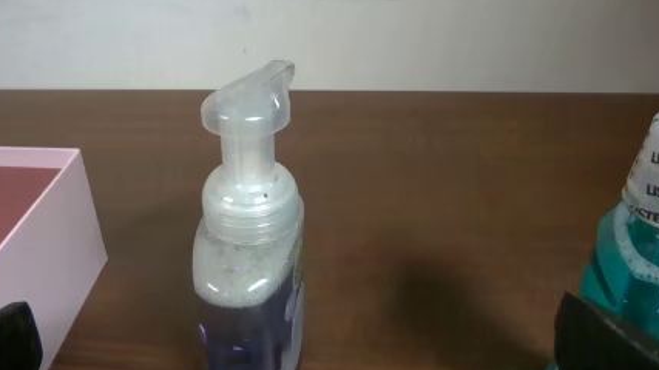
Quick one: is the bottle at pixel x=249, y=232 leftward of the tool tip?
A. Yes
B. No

A

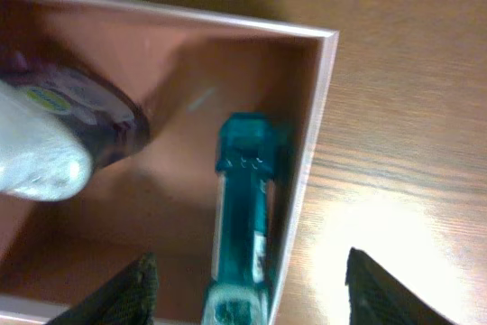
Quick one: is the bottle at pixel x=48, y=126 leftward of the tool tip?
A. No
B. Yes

B

